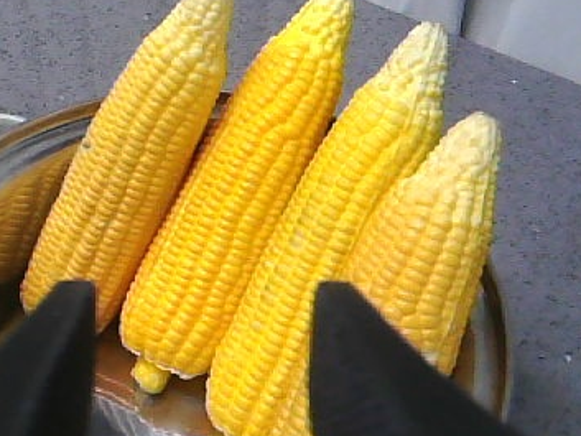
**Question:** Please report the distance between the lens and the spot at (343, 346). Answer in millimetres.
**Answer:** 104 millimetres

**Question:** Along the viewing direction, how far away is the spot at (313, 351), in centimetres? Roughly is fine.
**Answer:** 12 centimetres

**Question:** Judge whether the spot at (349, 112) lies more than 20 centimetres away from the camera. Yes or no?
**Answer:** yes

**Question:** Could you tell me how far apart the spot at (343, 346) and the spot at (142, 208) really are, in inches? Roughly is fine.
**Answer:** 10 inches

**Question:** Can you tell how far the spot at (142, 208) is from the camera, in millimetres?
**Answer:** 339 millimetres

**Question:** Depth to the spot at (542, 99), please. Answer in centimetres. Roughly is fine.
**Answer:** 62 centimetres

